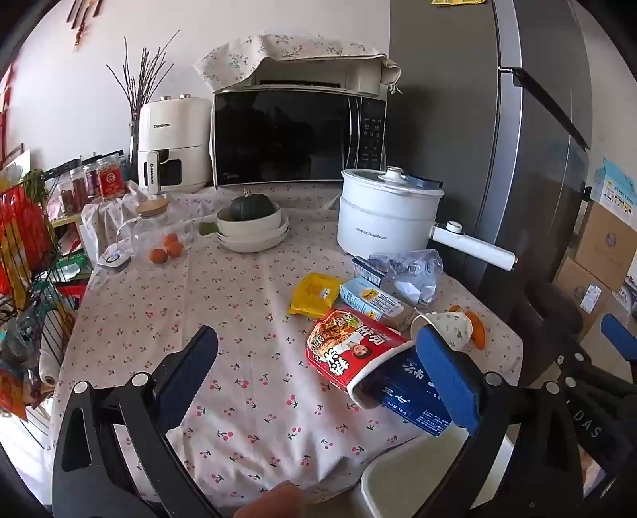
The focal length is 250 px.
### What's the z-distance of the spot at pixel (213, 296) from the camera?
404 mm

### the depth at the microwave @ (295, 136)?
563 mm

### what is distance between the microwave @ (295, 136) and the yellow packet @ (315, 293)
403 mm

### Tell me the distance between the white cooker @ (384, 217) and the small milk carton @ (370, 299).
173 mm

### how far away is the white cooker @ (384, 217) from the camera in this shot
457 mm

### So how far away from us is the small milk carton @ (370, 299) in this picture?
370 mm

### Roughly how far is the squash @ (249, 208) from the red noodle cup @ (350, 353) in the actual scene?
418 mm

